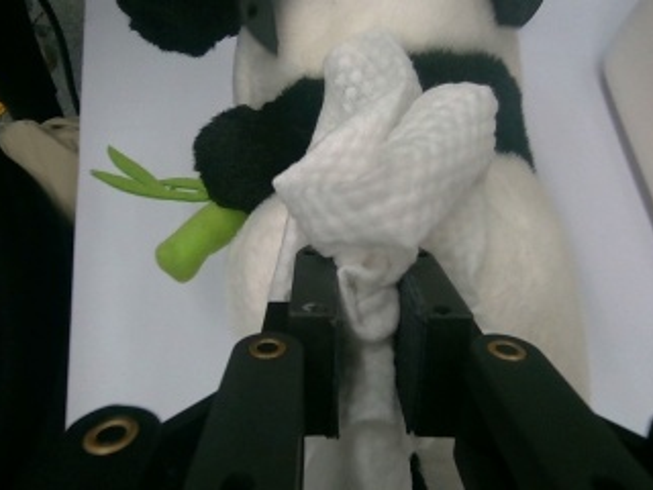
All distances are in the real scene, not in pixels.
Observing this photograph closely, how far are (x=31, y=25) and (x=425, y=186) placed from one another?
0.510 meters

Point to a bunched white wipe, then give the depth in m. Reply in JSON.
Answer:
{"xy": [388, 162], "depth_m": 0.084}

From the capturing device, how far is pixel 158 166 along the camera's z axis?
0.833 feet

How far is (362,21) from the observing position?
0.424 feet

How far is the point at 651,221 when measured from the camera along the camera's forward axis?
0.831 ft

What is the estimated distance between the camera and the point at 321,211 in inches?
3.41

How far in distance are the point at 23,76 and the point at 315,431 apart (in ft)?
1.784

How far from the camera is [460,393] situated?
77mm

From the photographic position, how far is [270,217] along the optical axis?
112 millimetres

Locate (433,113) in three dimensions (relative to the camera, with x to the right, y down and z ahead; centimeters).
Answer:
(2.1, -2.6, 8.9)

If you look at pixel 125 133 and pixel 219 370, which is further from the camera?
pixel 125 133

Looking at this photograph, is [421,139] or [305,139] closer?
[421,139]

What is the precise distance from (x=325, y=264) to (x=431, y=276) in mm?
22

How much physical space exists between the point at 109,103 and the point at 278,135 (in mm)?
184

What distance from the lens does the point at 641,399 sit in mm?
217

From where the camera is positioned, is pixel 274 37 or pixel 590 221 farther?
pixel 590 221

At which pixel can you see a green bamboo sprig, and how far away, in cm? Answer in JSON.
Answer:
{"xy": [188, 239], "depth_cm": 15.2}

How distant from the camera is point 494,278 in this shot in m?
0.106

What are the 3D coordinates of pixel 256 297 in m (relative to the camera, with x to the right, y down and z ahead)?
(-0.018, 0.013, 0.111)
